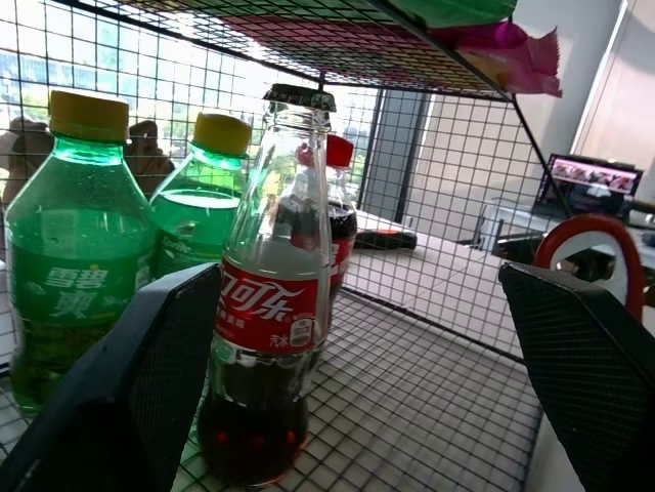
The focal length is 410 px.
Input: To wedge a folded napkin into the gap between the still-seated cap at (80, 115) and the handle, which side of the still-seated cap at (80, 115) should it go against, from the camera's view: left or right?
Output: right
Input: If the goal is to get the bottle at (80, 230) nearer the photo's vertical midline, should I tap its right or left side?
Output: left
Input: Going straight to the handle from the bottle at (80, 230), does the wrist move toward the image's right or left side?
Output: right
Input: If a printer prints this photo starting from its bottom edge, which of the handle or the still-seated cap at (80, 115) gets printed first?
Output: the handle
Input: Which half of the photo should I crop off to remove the still-seated cap at (80, 115), left or right?
Output: left
